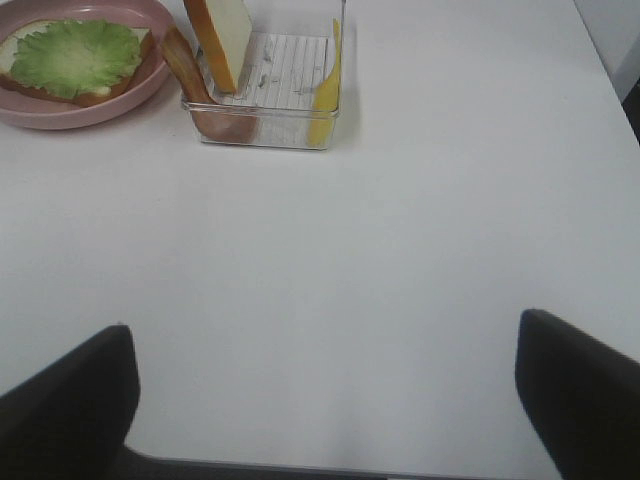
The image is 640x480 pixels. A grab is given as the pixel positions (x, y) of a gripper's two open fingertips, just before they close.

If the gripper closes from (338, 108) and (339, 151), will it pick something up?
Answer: No

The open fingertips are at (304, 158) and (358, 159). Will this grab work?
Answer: No

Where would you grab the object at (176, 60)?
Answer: [[310, 83], [359, 86]]

